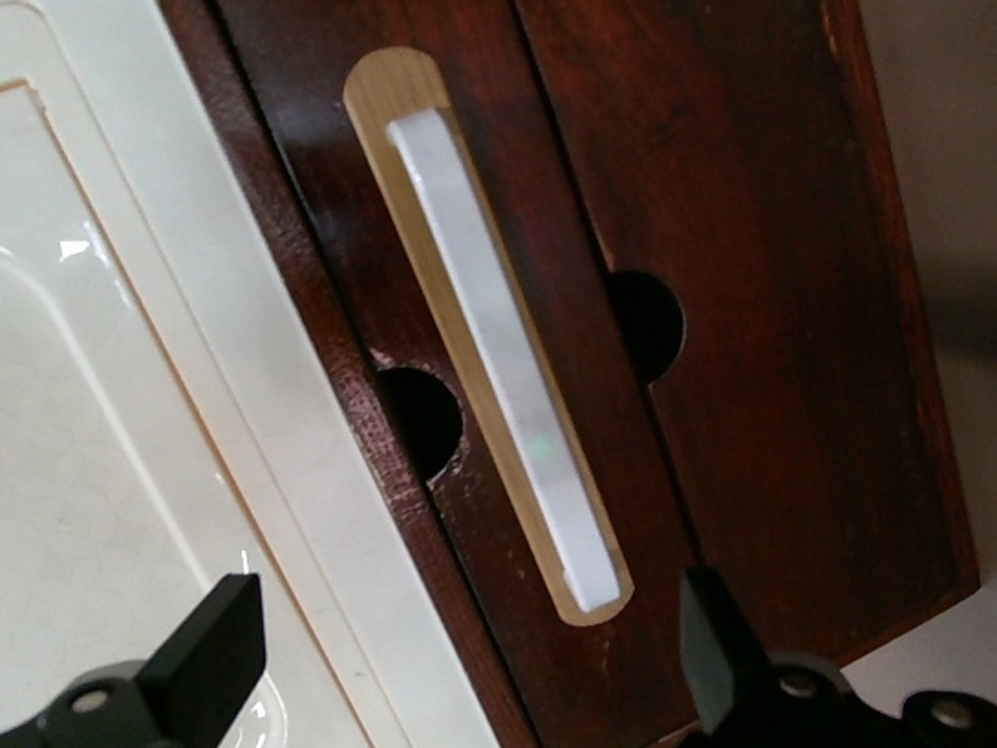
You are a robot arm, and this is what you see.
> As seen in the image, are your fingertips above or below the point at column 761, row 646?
above
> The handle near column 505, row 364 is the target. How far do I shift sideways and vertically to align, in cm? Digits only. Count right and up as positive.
+0.8, +3.2
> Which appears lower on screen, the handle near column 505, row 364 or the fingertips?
the fingertips
